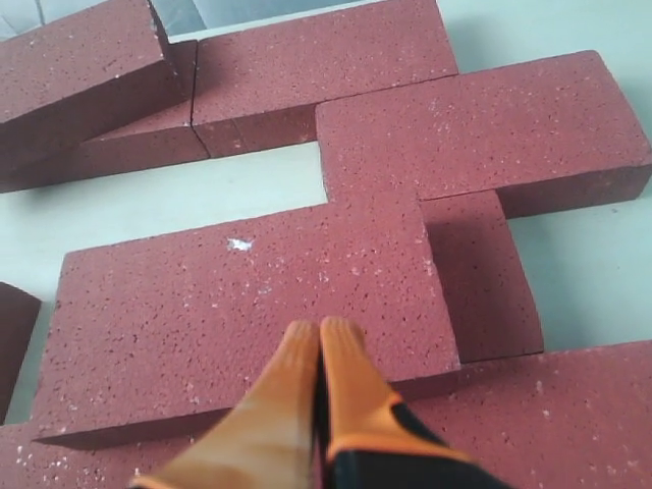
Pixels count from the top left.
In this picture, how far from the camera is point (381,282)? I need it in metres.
Approximately 0.286m.

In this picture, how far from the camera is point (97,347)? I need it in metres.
Approximately 0.297m.

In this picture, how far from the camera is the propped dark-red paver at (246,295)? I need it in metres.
Approximately 0.297m.

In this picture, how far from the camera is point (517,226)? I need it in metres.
Approximately 0.400m.

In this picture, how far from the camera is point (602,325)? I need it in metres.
Approximately 0.350m.

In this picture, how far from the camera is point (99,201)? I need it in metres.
Approximately 0.490m.

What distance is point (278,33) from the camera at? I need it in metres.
Approximately 0.494m.

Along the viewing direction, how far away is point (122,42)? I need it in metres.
Approximately 0.447m.

